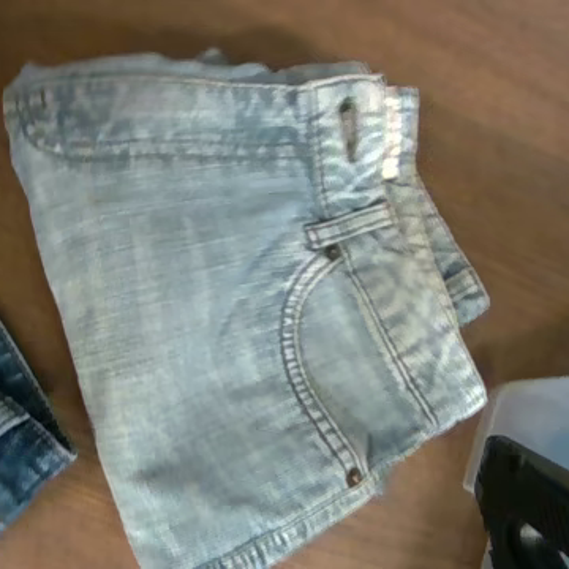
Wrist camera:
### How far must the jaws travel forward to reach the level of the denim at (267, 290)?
Approx. 15 centimetres

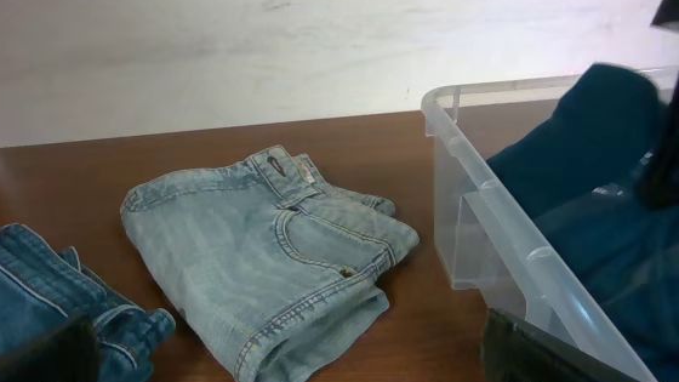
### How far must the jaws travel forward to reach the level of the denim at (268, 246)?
Approx. 21 centimetres

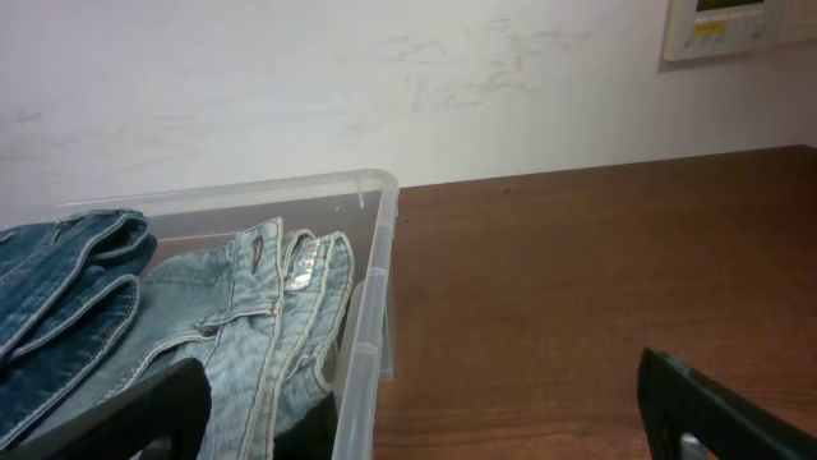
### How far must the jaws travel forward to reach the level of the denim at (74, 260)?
Approx. 14 centimetres

